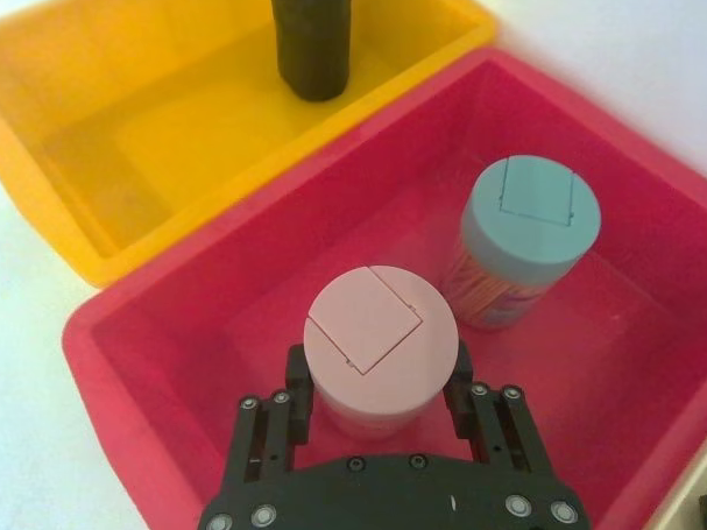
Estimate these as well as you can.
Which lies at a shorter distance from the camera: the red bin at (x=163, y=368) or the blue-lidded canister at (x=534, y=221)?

blue-lidded canister

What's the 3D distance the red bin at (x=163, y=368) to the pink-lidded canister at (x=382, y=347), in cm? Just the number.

12

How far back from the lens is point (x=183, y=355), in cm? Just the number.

22

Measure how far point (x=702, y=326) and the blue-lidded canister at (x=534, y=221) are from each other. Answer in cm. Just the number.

11

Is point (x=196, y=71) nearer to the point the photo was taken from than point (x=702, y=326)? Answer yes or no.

no

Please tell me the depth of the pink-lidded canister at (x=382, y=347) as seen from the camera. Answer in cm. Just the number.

15

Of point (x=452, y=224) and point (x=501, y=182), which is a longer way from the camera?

point (x=452, y=224)

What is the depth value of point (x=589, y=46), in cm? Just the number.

22

